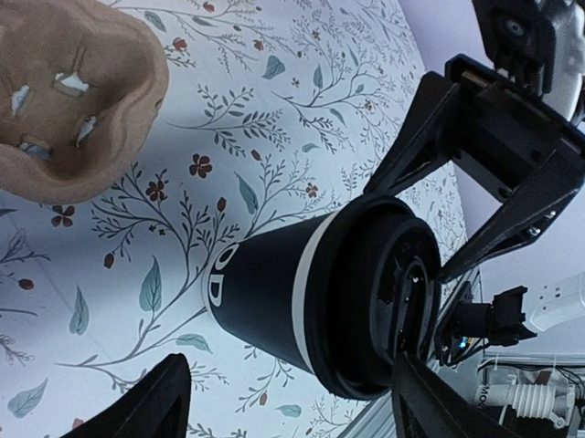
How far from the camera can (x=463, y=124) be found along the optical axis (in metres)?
0.159

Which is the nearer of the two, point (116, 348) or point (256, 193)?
point (116, 348)

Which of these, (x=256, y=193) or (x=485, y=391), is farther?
(x=485, y=391)

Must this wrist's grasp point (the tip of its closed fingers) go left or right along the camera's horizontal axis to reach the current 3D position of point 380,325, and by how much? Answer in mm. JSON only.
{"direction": "right", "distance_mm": 32}

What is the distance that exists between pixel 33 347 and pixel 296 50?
0.316 metres

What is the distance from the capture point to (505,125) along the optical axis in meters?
0.129

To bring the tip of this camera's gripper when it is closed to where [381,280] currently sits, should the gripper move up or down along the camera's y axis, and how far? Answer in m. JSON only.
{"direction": "up", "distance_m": 0.029}

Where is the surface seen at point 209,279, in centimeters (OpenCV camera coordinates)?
(-4.8, 3.9, 18.1)

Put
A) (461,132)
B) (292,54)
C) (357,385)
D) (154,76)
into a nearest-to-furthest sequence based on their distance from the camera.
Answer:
(357,385) < (154,76) < (461,132) < (292,54)

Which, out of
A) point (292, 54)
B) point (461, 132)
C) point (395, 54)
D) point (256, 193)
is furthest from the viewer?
point (395, 54)

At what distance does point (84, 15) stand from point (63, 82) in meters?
0.043

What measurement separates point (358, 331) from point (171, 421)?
69mm

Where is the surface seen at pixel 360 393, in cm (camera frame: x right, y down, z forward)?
(2.8, 7.1, 10.8)

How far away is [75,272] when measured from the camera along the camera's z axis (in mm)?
136

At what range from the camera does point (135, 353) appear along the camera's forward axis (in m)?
0.152

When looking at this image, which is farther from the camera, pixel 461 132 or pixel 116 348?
pixel 461 132

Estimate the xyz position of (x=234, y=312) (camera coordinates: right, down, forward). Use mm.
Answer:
(-28, 49, 150)

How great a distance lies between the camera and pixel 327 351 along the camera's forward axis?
0.101m

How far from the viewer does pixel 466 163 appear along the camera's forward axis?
0.176 meters

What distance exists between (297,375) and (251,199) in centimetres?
14.6

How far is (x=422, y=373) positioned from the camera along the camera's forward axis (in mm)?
75

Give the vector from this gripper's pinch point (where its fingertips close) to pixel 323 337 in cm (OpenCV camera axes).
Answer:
(1.1, -1.0, 0.7)

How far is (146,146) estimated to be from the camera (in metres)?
0.172

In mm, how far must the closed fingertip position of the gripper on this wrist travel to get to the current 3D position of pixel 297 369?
156

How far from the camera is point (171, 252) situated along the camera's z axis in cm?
17.7

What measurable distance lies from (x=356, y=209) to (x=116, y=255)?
0.424 ft

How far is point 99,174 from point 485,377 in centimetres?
98.2
